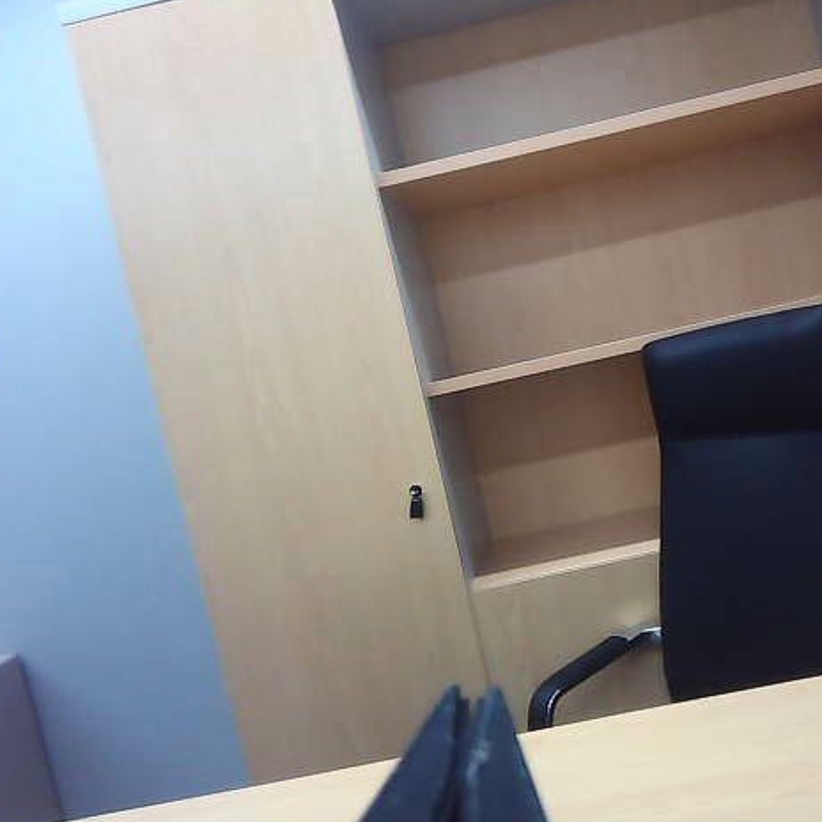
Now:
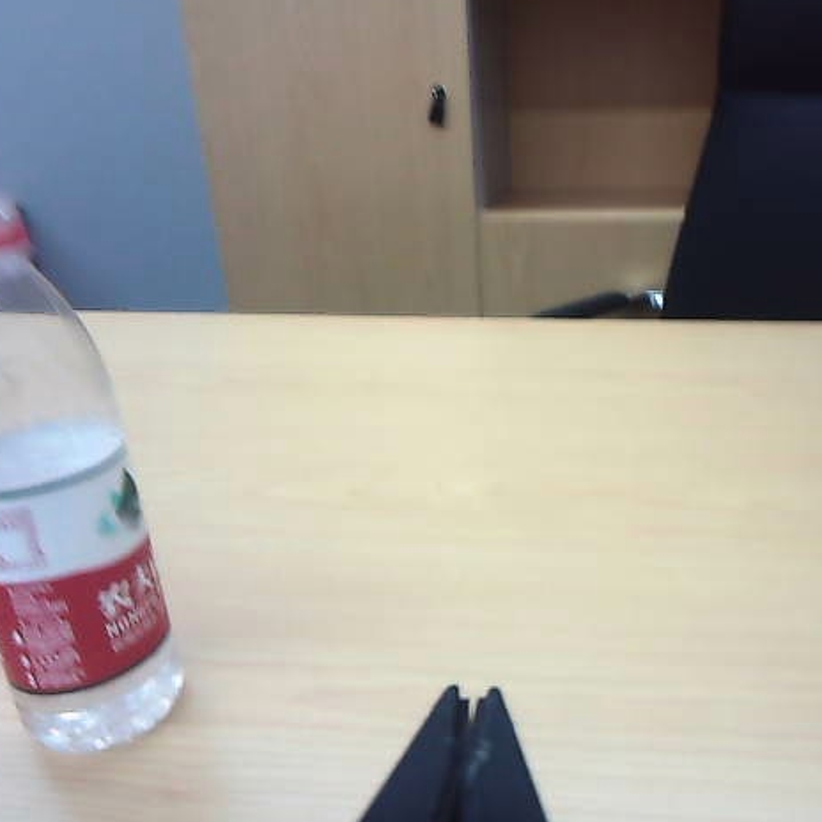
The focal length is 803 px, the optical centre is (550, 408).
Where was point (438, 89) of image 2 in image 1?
[414, 487]
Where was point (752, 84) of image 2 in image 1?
[689, 433]
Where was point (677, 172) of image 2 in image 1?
[641, 494]
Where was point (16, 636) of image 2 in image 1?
out of view
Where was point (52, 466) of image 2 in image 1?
out of view
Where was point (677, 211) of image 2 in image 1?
[653, 544]
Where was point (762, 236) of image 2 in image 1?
[738, 566]
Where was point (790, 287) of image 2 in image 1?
[778, 611]
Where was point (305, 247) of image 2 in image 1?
[308, 654]
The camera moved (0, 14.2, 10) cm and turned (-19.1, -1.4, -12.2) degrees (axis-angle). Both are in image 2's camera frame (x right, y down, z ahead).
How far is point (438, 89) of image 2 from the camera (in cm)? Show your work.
Match in image 1: (414, 487)
Lens distortion: small
Without the rotation = (414, 487) rotated by (19.1, 1.4, 12.2) degrees = (446, 188)
Disparity in y = 188 - 89 = 99 px
Pixels from centre = 188 - 408 = -220 px
Depth = (focal length · move down - pixels from centre · move ahead) / disparity = (803 · 14.2 - (-220) · 10) / 99 = (11402.6 - (-2200)) / 99 = 13602.6 / 99 = 137.4 cm
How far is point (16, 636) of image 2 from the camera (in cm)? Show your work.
Match in image 1: out of view, so can't triangulate
Depth ≈ 30.9 cm
